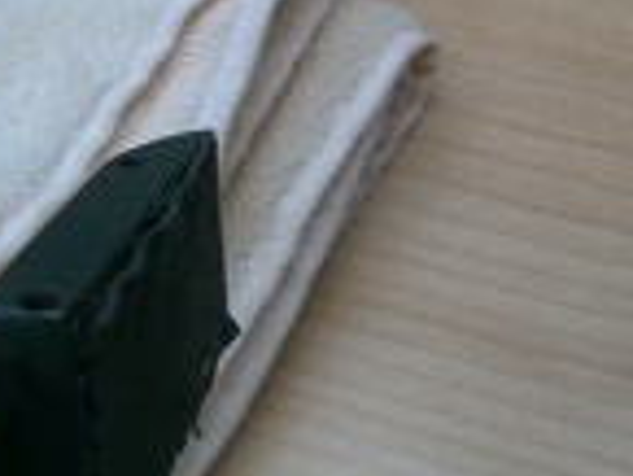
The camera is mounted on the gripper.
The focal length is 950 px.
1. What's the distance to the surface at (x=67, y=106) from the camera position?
around 16.8 centimetres
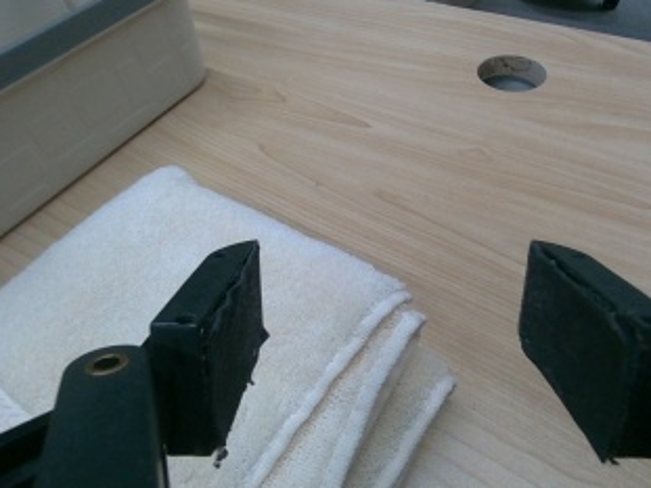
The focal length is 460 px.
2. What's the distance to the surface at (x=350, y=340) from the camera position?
around 15.6 centimetres
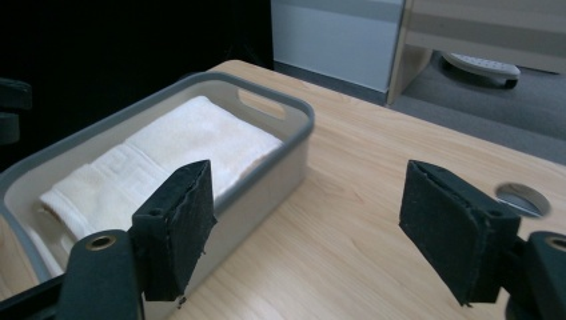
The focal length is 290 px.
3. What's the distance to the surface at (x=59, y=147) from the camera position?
around 28.9 centimetres
